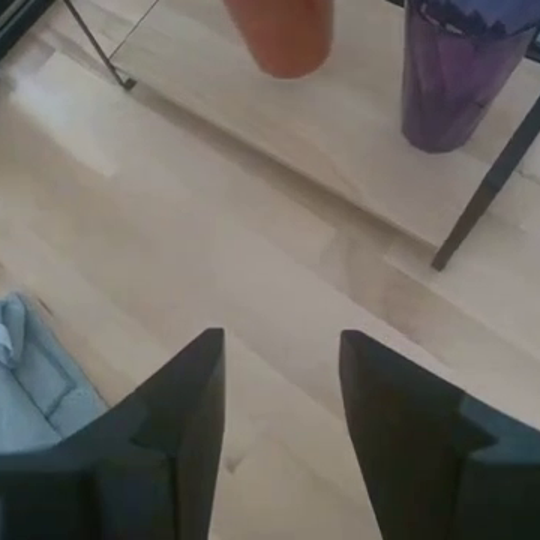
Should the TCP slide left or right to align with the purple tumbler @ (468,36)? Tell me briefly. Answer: Easy: right.
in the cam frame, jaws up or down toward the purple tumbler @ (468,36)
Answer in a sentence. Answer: It has to go up to point at the purple tumbler @ (468,36).
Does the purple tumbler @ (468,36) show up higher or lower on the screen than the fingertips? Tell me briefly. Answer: In the photo, the purple tumbler @ (468,36) appears higher than the fingertips.
